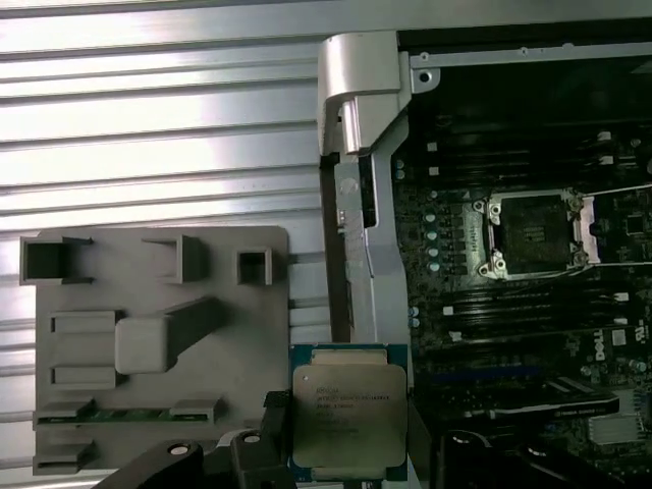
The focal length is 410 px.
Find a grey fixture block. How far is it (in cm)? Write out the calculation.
Location: (48, 259)
Edge pixels: (20, 260), (78, 260)
Span in the image = 78 - 20 = 58 px
True span ≈ 4.6 cm
Depth = focal length × true span / span in the image = 410 × 4.6 / 58 = 32.5 cm
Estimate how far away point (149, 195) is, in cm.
35.9
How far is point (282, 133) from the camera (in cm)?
36.4
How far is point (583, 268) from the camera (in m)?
0.343
